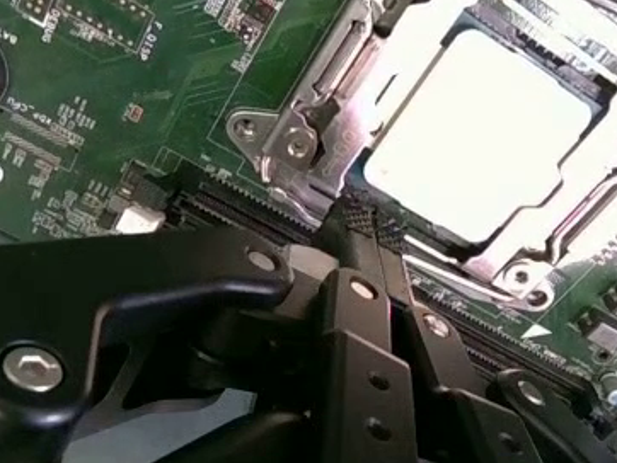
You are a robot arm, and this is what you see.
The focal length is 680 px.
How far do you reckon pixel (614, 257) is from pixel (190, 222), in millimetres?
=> Straight line: 115 mm.
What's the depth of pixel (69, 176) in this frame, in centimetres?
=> Close to 17.8 cm.
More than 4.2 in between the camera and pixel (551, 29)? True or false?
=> True.
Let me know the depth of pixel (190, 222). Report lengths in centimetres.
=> It's 17.6 cm away.
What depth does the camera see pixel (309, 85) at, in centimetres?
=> Approximately 15.9 cm.
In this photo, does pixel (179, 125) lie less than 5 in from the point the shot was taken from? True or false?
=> False.
